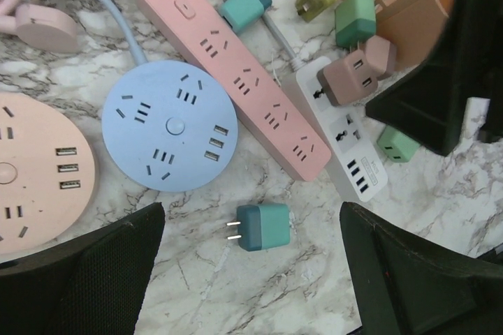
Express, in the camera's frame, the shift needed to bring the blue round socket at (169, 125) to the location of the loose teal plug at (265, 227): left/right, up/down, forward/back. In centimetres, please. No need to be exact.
right: 8, down: 9, forward: 4
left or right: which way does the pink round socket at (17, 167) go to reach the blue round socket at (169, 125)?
right
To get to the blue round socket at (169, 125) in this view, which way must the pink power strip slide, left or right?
left
